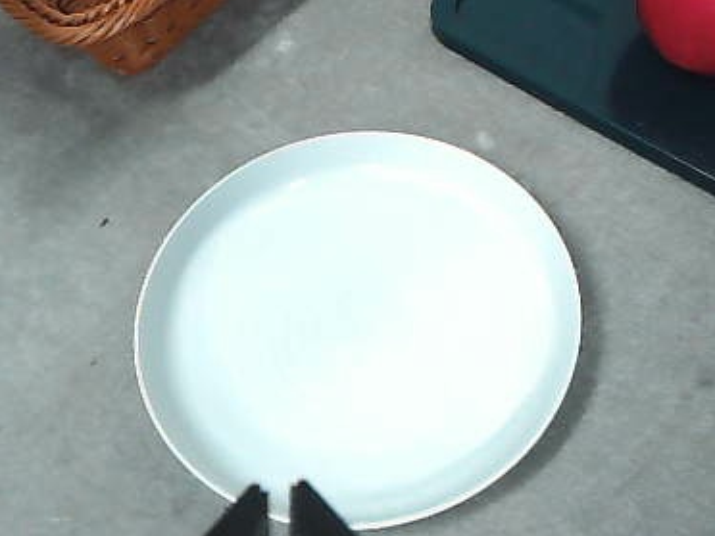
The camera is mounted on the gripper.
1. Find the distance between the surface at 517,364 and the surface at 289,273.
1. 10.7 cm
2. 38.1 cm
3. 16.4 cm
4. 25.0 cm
1
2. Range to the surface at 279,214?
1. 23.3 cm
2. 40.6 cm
2
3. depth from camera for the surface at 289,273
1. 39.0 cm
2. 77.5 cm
1
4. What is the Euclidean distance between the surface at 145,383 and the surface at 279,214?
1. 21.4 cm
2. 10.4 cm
2
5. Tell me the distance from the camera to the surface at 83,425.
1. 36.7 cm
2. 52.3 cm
1
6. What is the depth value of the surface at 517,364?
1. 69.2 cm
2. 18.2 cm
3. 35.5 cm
3
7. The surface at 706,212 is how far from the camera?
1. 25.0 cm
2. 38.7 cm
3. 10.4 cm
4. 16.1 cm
2
